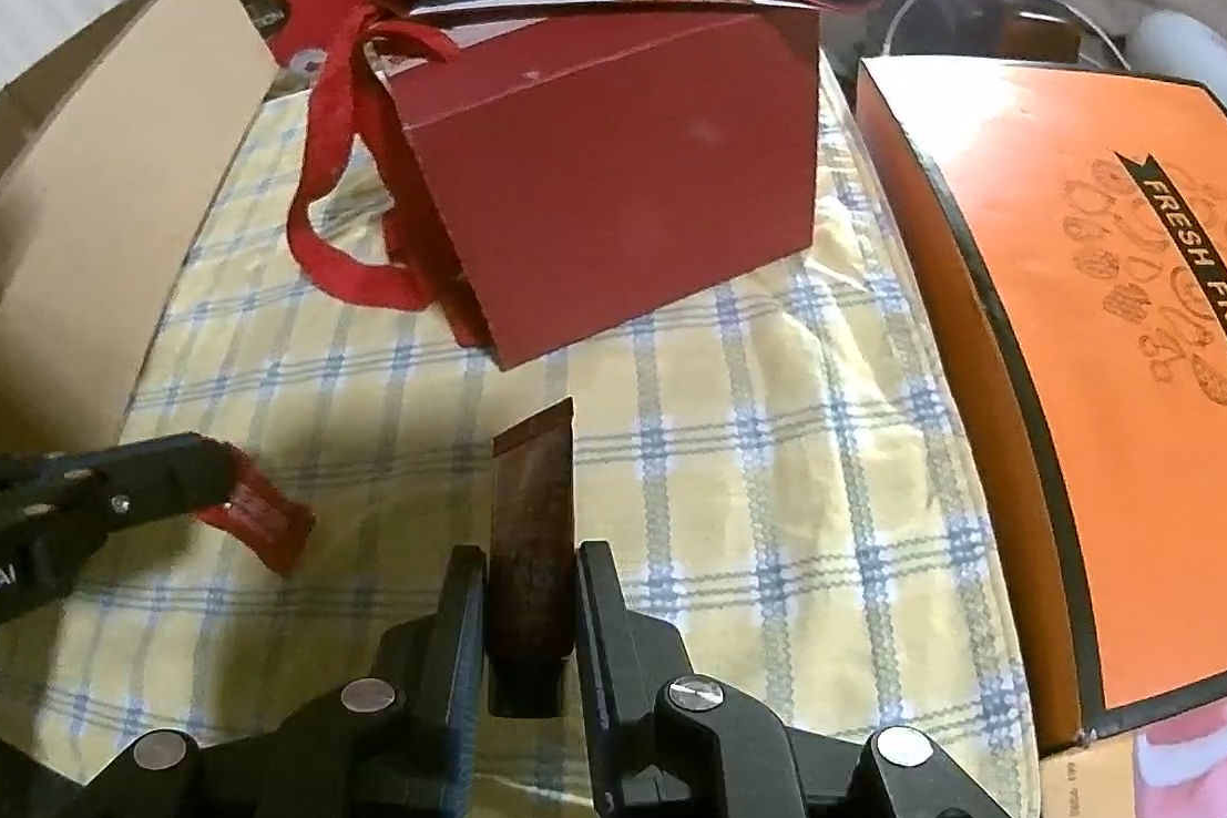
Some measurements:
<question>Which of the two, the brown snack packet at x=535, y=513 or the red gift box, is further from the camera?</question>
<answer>the red gift box</answer>
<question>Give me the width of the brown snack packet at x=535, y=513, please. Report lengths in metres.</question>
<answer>approx. 0.015 m</answer>
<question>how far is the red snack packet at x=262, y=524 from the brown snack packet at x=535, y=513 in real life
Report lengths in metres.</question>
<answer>approx. 0.112 m</answer>
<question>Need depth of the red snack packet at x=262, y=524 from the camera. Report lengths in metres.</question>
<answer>approx. 0.194 m</answer>
